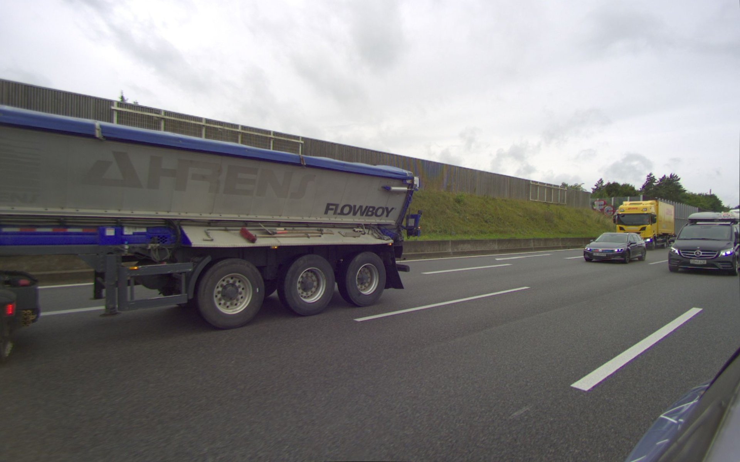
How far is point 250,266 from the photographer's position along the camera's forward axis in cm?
595

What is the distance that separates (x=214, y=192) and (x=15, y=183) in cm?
228

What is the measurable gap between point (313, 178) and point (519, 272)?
9.09m

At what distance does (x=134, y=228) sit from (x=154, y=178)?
2.44ft

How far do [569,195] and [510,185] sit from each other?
49.7 ft

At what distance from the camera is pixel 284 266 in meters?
6.33

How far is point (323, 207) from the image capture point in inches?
288

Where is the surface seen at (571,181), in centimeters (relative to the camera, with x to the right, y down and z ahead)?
(3190, -664, 5921)

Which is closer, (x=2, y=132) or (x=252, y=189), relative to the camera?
(x=2, y=132)

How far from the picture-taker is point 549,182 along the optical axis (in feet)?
162

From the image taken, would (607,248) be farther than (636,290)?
Yes

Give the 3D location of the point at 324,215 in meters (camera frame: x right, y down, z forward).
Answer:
(-0.79, -0.20, 7.41)

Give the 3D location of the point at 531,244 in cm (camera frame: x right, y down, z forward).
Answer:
(1214, 124, 2796)

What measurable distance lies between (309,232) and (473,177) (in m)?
33.7

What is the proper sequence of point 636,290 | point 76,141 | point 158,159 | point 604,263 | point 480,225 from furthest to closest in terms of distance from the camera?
point 480,225 > point 604,263 > point 636,290 > point 158,159 > point 76,141

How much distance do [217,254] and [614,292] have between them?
8.90 meters

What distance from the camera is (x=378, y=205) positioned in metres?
8.15

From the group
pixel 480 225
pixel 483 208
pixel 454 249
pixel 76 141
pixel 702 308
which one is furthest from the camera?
pixel 483 208

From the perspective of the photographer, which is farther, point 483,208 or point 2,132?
point 483,208

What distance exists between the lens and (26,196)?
4571mm

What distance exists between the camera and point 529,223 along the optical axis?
35352mm

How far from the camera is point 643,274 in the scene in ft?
41.7

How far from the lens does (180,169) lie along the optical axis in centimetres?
548
